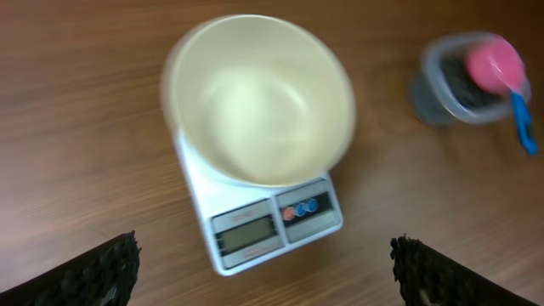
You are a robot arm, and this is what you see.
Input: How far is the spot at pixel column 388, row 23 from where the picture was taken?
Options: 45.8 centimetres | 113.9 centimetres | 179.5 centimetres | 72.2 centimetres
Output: 45.8 centimetres
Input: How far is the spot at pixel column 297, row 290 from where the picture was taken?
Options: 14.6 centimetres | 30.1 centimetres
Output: 30.1 centimetres
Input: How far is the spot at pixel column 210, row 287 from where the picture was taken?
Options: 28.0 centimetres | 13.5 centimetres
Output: 28.0 centimetres
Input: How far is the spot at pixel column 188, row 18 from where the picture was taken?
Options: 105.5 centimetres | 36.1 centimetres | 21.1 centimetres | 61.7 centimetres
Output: 36.1 centimetres
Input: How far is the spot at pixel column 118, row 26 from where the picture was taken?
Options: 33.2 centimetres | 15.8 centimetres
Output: 33.2 centimetres
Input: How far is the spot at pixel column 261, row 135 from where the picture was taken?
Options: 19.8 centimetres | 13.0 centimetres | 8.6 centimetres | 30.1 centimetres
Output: 30.1 centimetres
